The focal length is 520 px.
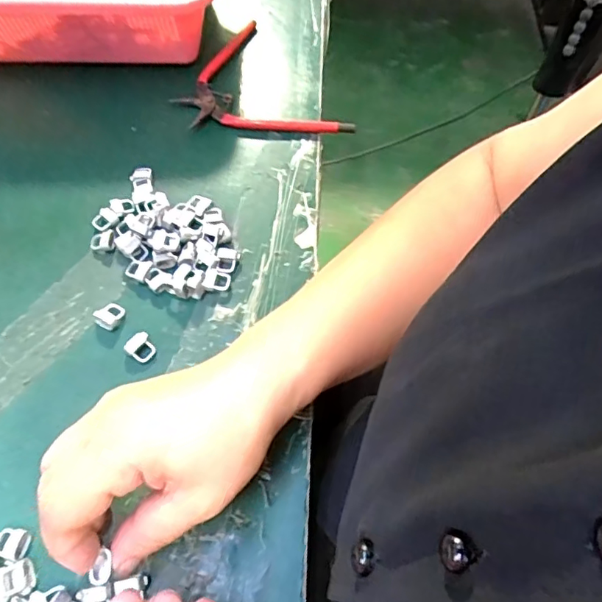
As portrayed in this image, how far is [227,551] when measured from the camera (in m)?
0.267

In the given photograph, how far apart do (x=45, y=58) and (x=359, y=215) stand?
983mm

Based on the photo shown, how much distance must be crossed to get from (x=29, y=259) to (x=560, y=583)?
0.355m

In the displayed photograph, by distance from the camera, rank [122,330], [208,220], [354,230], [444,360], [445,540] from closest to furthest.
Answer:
[445,540] → [444,360] → [122,330] → [208,220] → [354,230]

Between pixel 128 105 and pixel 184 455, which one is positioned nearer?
pixel 184 455

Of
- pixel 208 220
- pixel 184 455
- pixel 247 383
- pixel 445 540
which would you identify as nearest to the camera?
pixel 445 540

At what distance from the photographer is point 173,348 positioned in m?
0.326

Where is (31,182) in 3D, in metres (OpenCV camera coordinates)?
(-0.203, -0.089, 0.392)

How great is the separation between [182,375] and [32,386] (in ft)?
0.393

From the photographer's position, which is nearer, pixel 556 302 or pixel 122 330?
pixel 556 302

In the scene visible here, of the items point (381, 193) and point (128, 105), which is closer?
point (128, 105)

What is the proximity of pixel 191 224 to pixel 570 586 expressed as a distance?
1.022 feet

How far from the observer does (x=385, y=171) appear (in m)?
1.426

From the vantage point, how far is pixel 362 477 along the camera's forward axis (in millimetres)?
204

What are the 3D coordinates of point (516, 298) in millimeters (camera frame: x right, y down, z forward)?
(73, -1, 177)

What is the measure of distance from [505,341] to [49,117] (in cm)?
41.0

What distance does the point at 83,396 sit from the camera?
0.309m

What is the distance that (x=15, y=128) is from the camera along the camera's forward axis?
0.422 metres

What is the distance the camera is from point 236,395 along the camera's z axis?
0.782ft

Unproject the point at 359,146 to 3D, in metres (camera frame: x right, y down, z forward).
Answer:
(0.169, -0.445, 1.503)

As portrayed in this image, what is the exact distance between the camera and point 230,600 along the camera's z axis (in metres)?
0.260

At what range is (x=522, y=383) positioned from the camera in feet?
0.522

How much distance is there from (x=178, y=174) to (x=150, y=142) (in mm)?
40
